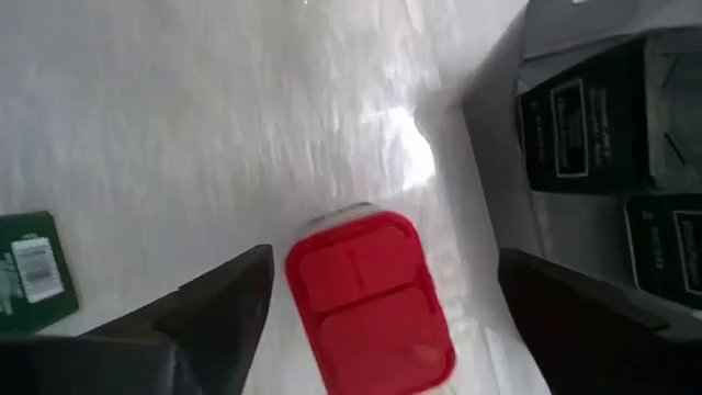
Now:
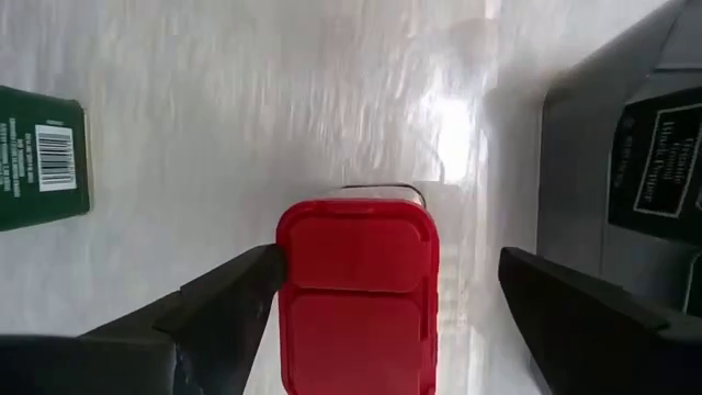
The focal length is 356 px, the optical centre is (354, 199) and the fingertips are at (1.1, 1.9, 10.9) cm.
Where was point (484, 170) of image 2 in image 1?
[429, 172]
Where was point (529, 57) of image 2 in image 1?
[439, 71]
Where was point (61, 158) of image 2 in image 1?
[43, 267]
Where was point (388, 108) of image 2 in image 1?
[331, 142]
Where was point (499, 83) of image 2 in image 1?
[421, 99]
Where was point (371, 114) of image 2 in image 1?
[317, 152]
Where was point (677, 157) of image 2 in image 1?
[574, 126]
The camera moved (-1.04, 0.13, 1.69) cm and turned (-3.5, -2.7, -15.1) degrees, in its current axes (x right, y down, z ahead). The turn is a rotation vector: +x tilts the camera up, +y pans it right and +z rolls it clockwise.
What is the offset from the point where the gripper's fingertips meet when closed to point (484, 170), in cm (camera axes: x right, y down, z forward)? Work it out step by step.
Same point in image 1: (429, 172)
Lens distortion: small
Without the rotation = (429, 172) rotated by (3.5, 2.7, 15.1) degrees = (454, 173)
Parallax in x = 454 - 484 = -30 px
Pixels from centre = 454 - 354 = 100 px
Depth = (focal length * move right - pixels from centre * move ahead) / parallax = (356 * (-1.04) - 100 * 1.69) / (-30) = (-370.24 - 169) / (-30) = -539.24 / (-30) = 18.0 cm
Right of the camera = (x - centre x) * depth / focal length = (484 - 354) * 18.0 / 356 = 6.6 cm
Down from the camera = (y - centre y) * depth / focal length = (170 - 199) * 18.0 / 356 = -1.5 cm
Offset = (right, down, depth) - fingertips = (6.6, -1.5, 18.0) - (1.1, 1.9, 10.9) = (5.5, -3.4, 7.1) cm
Is that point where the fingertips would close? no
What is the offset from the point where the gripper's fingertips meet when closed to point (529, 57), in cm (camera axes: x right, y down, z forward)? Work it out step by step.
Same point in image 1: (439, 71)
Lens distortion: small
Without the rotation = (439, 71) rotated by (3.5, 2.7, 15.1) degrees = (494, 74)
Parallax in x = 494 - 529 = -35 px
Pixels from centre = 494 - 354 = 140 px
Depth = (focal length * move right - pixels from centre * move ahead) / parallax = (356 * (-1.04) - 140 * 1.69) / (-35) = (-370.24 - 236.6) / (-35) = -606.84 / (-35) = 17.3 cm
Right of the camera = (x - centre x) * depth / focal length = (529 - 354) * 17.3 / 356 = 8.5 cm
Down from the camera = (y - centre y) * depth / focal length = (57 - 199) * 17.3 / 356 = -6.9 cm
Offset = (right, down, depth) - fingertips = (8.5, -6.9, 17.3) - (1.1, 1.9, 10.9) = (7.4, -8.8, 6.4) cm
Is that point where the fingertips would close? no
